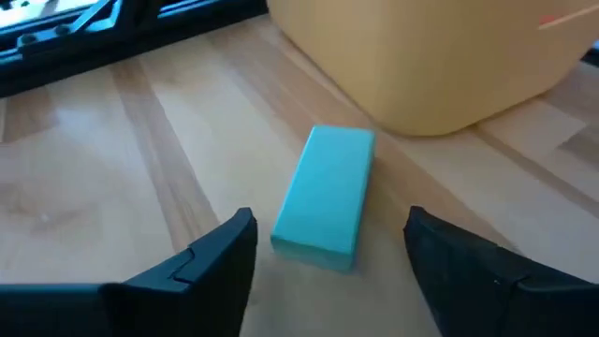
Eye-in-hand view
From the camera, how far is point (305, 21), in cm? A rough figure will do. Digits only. 18
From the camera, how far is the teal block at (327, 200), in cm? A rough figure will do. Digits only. 11
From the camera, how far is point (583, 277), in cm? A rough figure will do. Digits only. 10
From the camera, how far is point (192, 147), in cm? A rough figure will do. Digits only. 16
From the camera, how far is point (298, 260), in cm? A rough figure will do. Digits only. 11
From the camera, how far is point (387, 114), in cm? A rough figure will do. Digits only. 14
